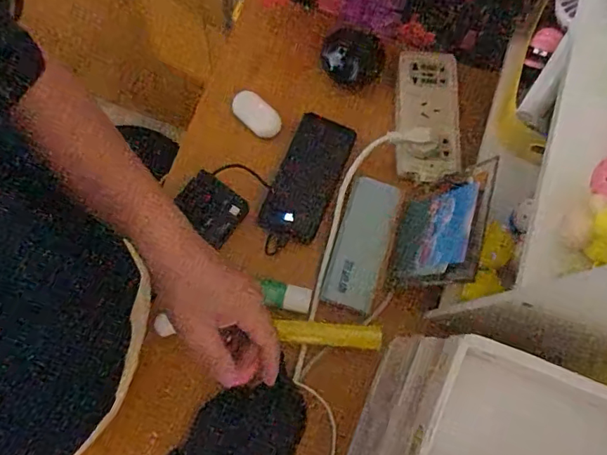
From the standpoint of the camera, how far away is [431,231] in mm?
561

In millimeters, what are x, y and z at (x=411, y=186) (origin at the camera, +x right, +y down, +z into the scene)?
(132, -50, 615)

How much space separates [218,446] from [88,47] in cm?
76.8

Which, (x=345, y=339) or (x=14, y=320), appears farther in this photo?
(x=345, y=339)

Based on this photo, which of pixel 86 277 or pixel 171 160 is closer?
pixel 86 277

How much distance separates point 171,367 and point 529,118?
0.475 meters

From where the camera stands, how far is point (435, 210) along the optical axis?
1.835 ft

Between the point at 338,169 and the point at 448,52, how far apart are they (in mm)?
225

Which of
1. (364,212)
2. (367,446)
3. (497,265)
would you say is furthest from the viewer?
(364,212)

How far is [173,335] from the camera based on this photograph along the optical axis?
1.880ft

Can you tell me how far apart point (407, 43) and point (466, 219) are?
0.287m

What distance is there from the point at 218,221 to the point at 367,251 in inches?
7.02

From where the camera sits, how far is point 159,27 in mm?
907

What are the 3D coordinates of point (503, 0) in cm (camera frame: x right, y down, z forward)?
(23.5, -26.8, 59.3)

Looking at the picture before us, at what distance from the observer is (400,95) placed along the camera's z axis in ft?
2.142

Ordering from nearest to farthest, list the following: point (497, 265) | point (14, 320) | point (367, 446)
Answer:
point (14, 320)
point (367, 446)
point (497, 265)

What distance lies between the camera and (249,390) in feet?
1.841

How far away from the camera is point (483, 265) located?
1.775 feet

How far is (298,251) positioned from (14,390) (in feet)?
1.034

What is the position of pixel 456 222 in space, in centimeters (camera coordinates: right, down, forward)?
(16.4, -0.5, 54.1)

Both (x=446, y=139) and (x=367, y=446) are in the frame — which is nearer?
(x=367, y=446)

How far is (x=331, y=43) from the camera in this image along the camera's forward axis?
661mm

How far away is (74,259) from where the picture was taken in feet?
1.412
